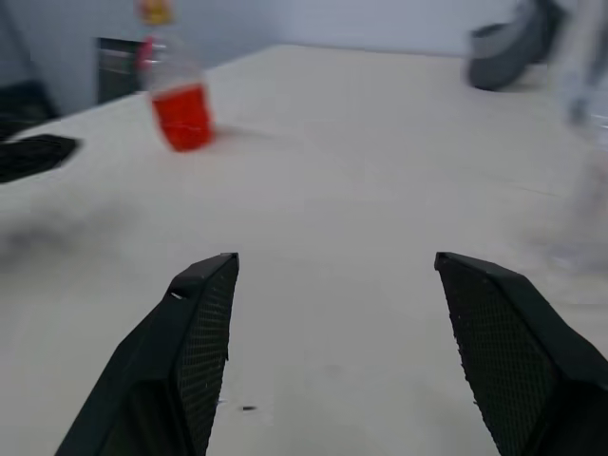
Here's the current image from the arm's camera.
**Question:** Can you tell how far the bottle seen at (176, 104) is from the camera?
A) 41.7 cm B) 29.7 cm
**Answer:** A)

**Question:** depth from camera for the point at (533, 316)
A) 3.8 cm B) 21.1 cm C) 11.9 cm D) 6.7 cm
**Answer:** D)

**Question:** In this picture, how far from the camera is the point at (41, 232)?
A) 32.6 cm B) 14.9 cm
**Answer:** A)

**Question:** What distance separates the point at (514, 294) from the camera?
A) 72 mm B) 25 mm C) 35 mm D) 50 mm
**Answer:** A)

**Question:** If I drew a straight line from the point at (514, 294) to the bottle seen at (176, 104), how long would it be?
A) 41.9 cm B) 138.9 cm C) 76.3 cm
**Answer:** A)

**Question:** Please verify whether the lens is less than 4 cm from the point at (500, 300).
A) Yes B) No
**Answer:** B)

